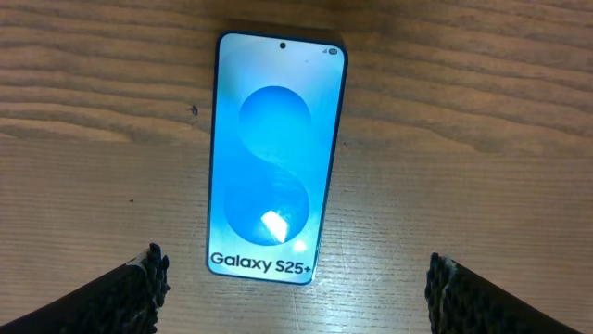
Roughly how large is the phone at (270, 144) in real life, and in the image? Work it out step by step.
Physical size ≈ 15.5 cm
Opposite edges: (254, 278), (284, 37)
Size in pixels = √((284 − 254)² + (278 − 37)²) = 243 px
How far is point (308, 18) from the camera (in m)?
0.174
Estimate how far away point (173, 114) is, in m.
0.187
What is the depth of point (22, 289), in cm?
21.8
